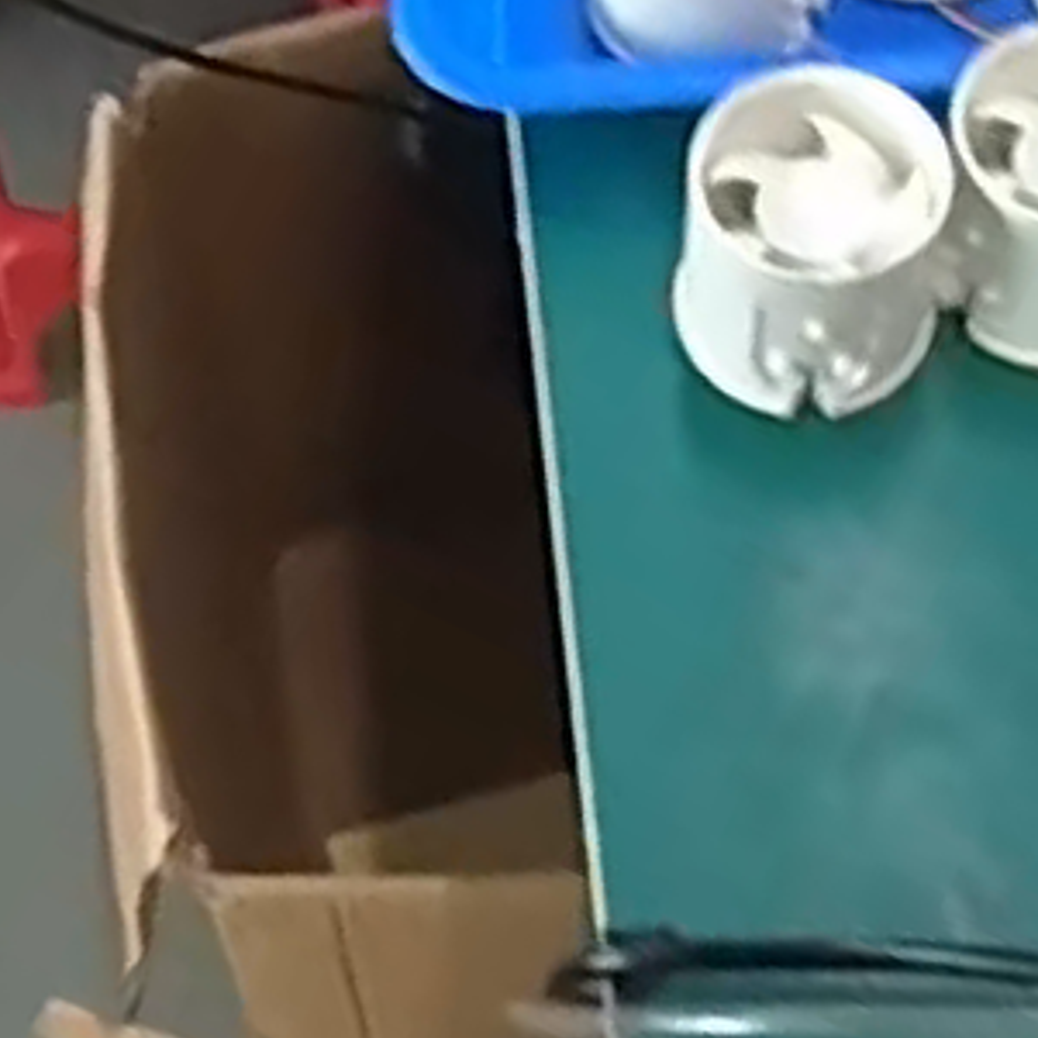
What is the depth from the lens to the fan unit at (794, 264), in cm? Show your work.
Edges: (825, 65), (825, 418)
True size across the view ≈ 7.3 cm
Size in pixels = 418 - 65 = 353 px
Focal length ≈ 2130 px
Depth = focal length × true size / size in pixels = 2130 × 7.3 / 353 = 44.0 cm
